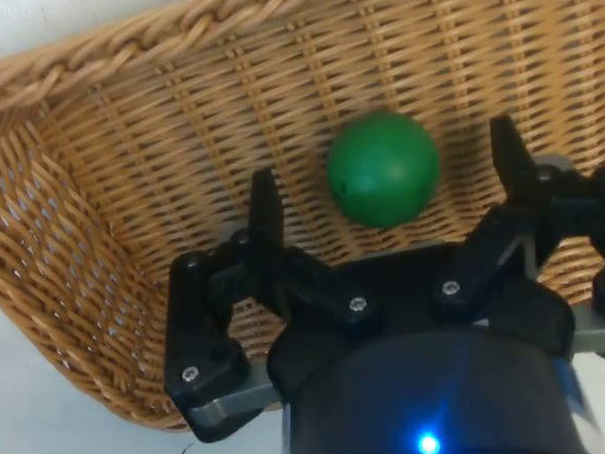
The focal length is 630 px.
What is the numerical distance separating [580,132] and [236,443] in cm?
28.2

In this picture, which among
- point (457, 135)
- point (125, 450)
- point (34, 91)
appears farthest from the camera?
point (125, 450)

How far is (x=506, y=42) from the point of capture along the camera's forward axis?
0.806 ft

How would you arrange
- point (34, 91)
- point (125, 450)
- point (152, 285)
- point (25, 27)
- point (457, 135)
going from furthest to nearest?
1. point (125, 450)
2. point (152, 285)
3. point (457, 135)
4. point (25, 27)
5. point (34, 91)

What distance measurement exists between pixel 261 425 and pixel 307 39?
256mm

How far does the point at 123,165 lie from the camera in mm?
269

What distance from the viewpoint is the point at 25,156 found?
0.823 ft

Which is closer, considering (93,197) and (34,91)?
(34,91)

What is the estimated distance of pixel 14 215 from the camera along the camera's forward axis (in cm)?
24.6

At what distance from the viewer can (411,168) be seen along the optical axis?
237 mm

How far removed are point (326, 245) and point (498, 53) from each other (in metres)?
0.113

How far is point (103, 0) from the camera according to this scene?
234 millimetres

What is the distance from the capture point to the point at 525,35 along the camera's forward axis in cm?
24.3

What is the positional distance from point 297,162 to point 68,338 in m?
0.121

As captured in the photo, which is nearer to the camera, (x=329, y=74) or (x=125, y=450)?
(x=329, y=74)

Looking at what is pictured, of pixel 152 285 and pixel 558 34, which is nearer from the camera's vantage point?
pixel 558 34

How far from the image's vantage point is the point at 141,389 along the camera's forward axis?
298mm

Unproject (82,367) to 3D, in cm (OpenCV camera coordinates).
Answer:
(-9.6, 6.1, 27.4)

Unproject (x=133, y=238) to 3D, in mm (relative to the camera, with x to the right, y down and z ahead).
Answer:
(-78, 5, 291)

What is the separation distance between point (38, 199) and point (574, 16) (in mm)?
220

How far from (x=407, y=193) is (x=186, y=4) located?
107 mm

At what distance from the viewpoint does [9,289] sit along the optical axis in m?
0.242

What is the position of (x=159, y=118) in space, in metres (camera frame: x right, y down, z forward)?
(-0.058, -0.044, 0.256)
